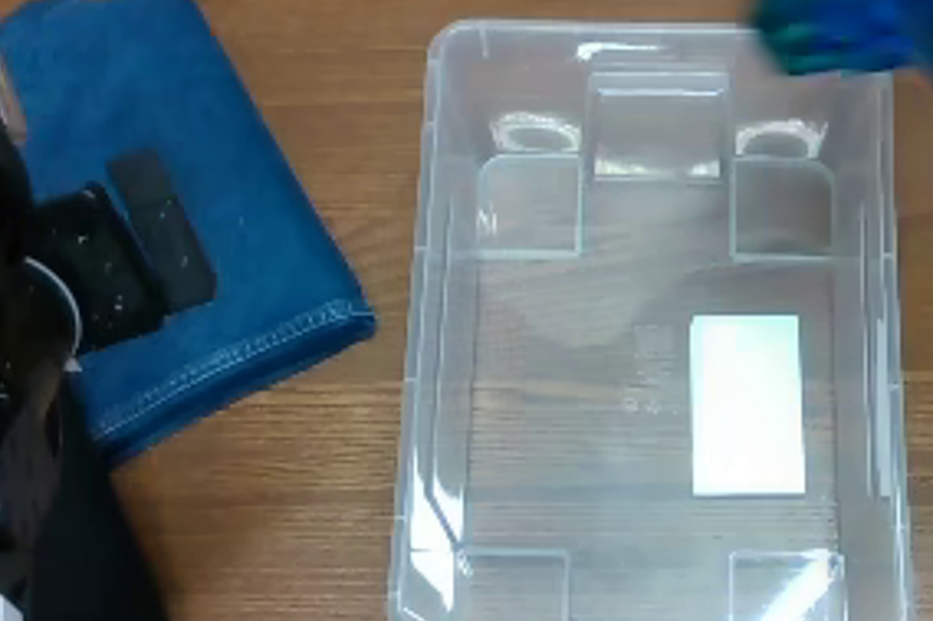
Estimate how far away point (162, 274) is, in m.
0.64
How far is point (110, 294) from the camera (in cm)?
61.9
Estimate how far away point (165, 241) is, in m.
0.63
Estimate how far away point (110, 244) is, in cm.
60.9
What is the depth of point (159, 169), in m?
0.62
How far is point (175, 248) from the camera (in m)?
0.63
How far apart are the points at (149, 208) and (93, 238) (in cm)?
2.8
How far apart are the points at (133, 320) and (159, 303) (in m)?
0.01
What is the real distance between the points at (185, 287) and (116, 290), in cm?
3.3
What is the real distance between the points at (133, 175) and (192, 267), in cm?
4.5
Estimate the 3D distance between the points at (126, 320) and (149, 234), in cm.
3.7
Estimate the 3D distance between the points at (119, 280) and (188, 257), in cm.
3.2
